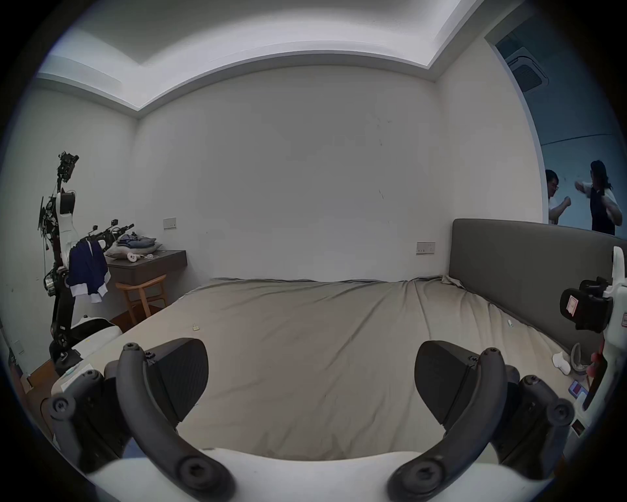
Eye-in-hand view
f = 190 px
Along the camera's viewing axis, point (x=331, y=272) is 4.5 feet out.
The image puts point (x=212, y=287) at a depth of 3.9 feet.
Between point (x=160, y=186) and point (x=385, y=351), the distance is 6.9 feet.
